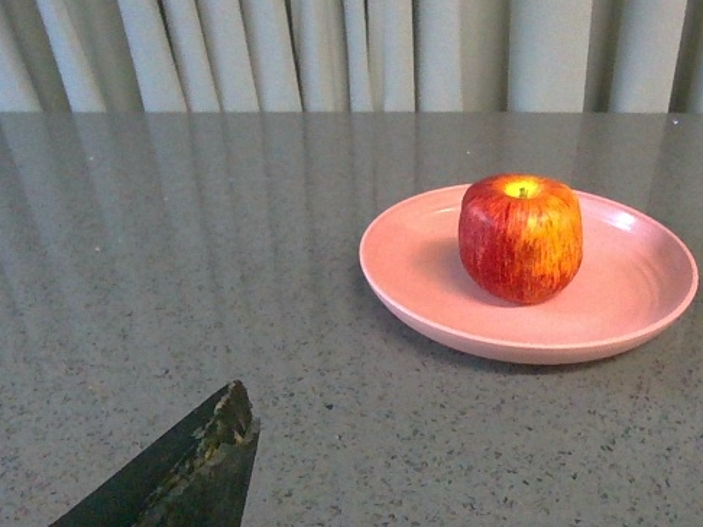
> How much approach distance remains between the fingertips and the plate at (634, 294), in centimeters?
21.0 cm
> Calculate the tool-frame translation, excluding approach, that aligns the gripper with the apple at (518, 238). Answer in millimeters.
Right 37 mm and down 68 mm
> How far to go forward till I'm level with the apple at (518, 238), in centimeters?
19.0 cm
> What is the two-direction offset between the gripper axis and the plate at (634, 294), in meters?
Right 0.112 m and down 0.115 m
